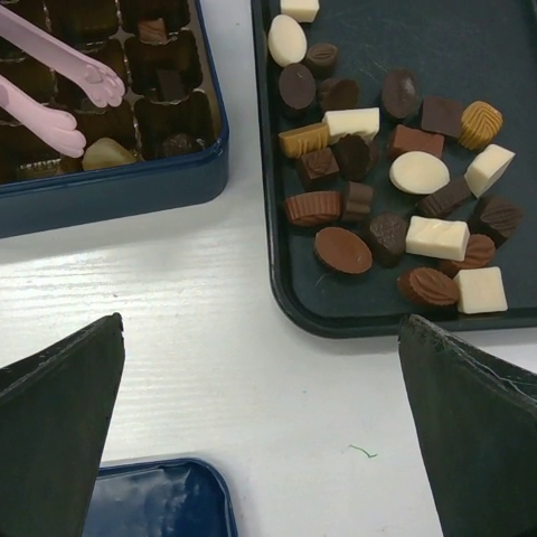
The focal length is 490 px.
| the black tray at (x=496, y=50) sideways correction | right: 6.9 inches |
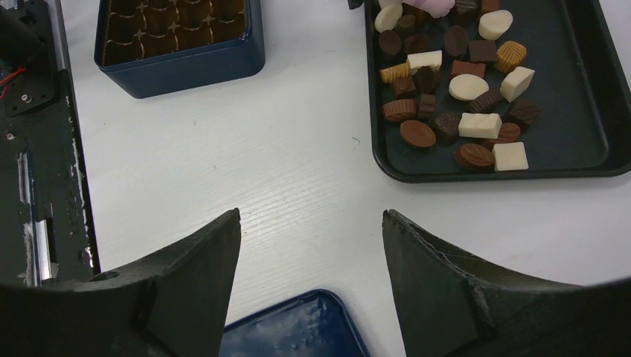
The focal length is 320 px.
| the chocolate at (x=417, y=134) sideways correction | right: 4.1 inches |
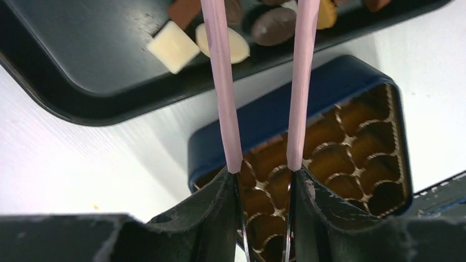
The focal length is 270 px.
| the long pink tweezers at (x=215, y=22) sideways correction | left: 0.6 inches |
